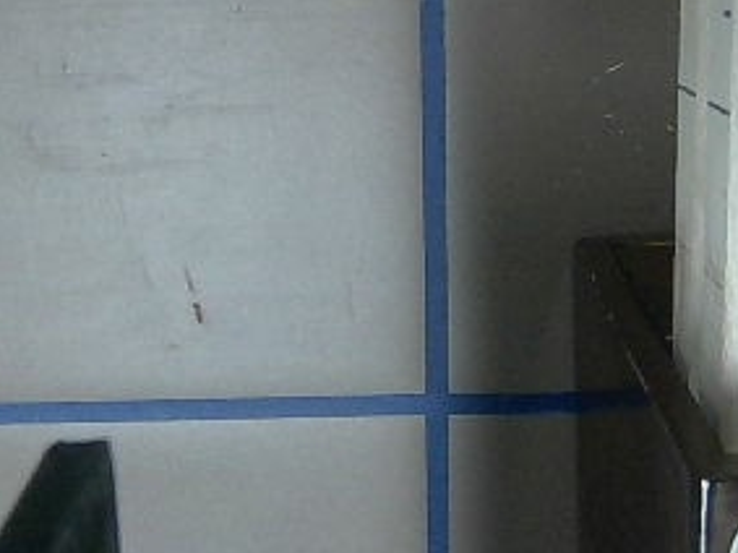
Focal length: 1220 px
The distance between the lens and the point at (191, 204) is 511 mm.
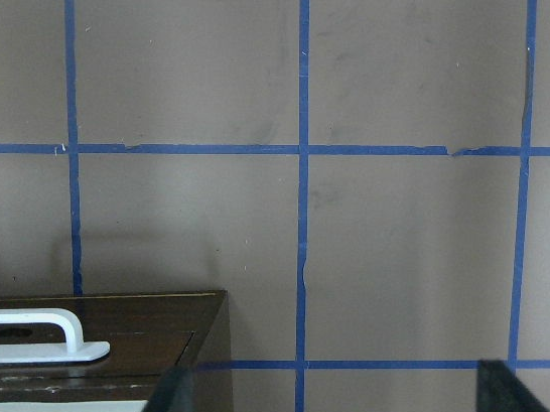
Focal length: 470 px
The distance between the lens and the point at (111, 2) is 486 mm.
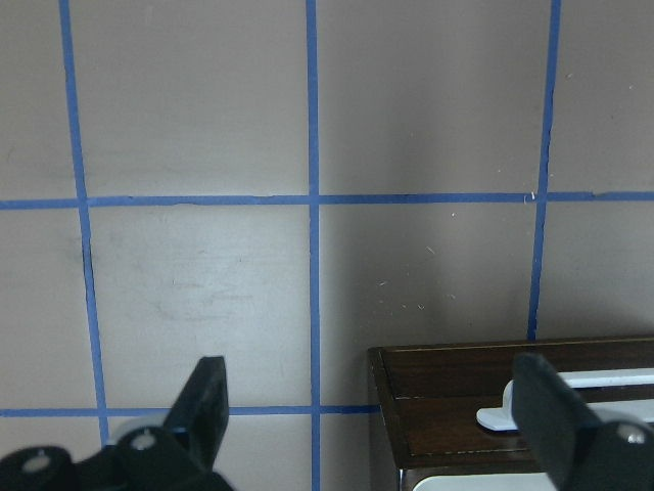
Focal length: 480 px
The distance between the lens and the point at (91, 221) is 498 mm.
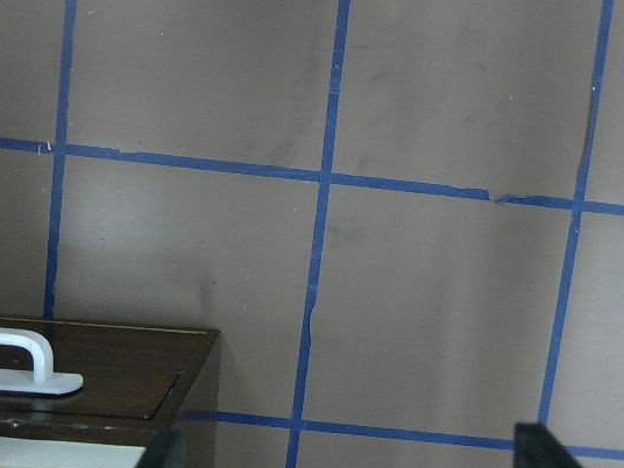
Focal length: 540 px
The distance between the lens and the point at (486, 359) is 521 mm.
